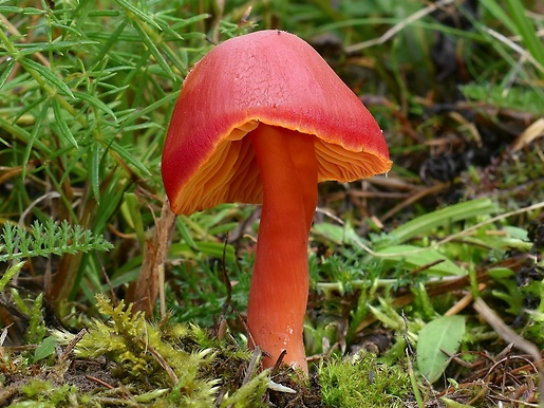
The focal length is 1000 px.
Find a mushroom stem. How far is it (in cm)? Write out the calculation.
Location: (282, 242)
Endpoints: (272, 365), (286, 130)
Apparent size = √((286 − 272)² + (365 − 130)²) = 235 px
Actual size ≈ 4.8 cm
Depth = focal length × actual size / apparent size = 1000 × 4.8 / 235 = 20.4 cm
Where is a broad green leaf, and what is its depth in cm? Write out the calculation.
Location: (421, 259)
Endpoints: (378, 251), (465, 272)
Apparent size = √((465 − 378)² + (272 − 251)²) = 89 px
Actual size ≈ 2.2 cm
Depth = focal length × actual size / apparent size = 1000 × 2.2 / 89 = 24.7 cm
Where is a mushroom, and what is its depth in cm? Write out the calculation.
Location: (269, 161)
Endpoints: (260, 34), (288, 364)
Apparent size = √((288 − 260)² + (364 − 34)²) = 331 px
Actual size ≈ 6.5 cm
Depth = focal length × actual size / apparent size = 1000 × 6.5 / 331 = 19.6 cm
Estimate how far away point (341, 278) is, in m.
0.236
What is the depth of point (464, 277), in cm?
24.0
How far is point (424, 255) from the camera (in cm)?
24.6
